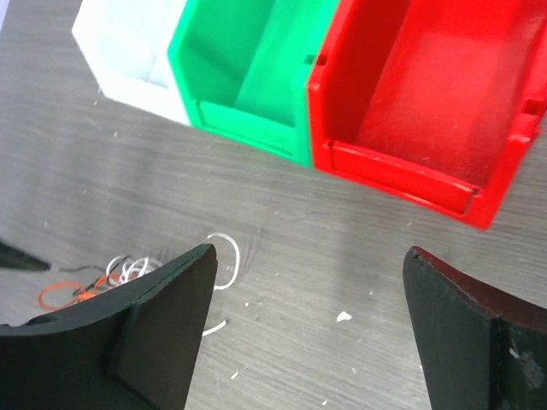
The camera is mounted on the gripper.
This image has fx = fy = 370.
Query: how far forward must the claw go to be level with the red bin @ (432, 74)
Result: 6.4 inches
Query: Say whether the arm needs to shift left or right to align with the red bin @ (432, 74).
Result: right
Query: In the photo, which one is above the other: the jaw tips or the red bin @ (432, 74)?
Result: the red bin @ (432, 74)
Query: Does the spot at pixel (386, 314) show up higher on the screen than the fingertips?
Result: no
